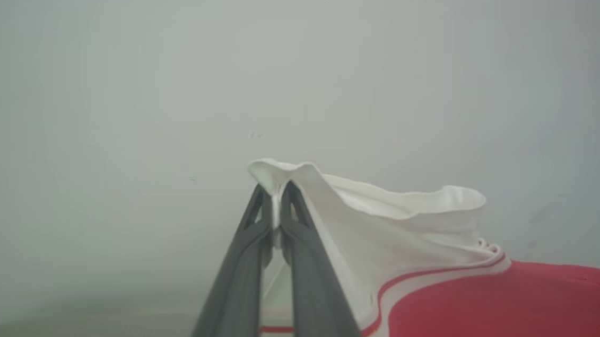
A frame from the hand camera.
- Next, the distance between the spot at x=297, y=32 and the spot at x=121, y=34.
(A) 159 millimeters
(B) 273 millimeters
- B
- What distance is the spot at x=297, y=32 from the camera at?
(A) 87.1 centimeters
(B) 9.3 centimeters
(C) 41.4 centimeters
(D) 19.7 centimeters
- C
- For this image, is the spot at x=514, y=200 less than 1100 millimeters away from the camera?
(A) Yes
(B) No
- A
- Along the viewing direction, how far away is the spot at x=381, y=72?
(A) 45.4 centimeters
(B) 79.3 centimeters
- A
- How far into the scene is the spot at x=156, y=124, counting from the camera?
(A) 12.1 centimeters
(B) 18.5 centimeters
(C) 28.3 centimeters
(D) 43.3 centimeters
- D
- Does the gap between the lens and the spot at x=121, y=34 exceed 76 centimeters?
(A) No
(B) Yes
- A
